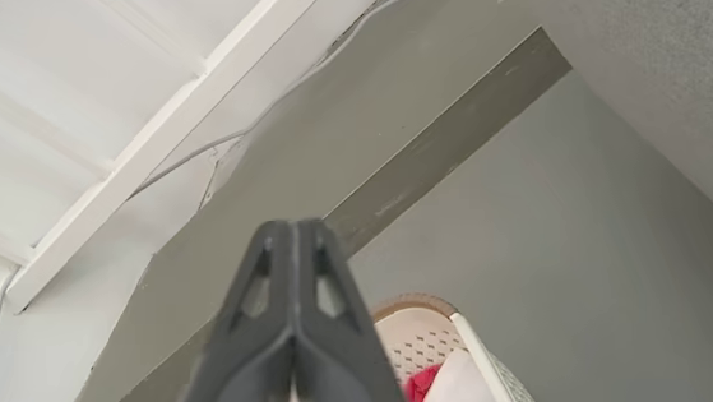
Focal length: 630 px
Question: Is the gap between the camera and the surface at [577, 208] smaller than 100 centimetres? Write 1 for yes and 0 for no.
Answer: 1

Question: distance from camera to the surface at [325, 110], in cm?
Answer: 89.2 centimetres

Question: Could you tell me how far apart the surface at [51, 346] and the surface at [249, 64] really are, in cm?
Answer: 53.9 centimetres

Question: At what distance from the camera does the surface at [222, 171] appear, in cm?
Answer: 104.7 centimetres

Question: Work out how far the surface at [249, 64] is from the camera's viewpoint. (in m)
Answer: 0.752 metres

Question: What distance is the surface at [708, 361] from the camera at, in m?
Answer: 0.481 metres

